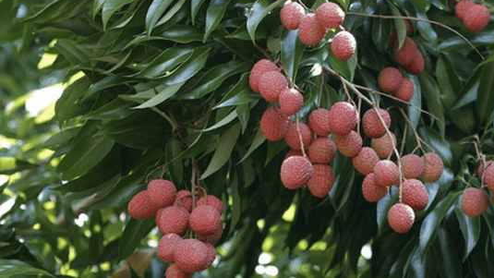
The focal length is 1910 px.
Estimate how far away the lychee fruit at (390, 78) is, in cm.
242.8
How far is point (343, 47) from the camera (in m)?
2.201
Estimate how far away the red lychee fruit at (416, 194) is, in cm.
225.7
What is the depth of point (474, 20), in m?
2.462
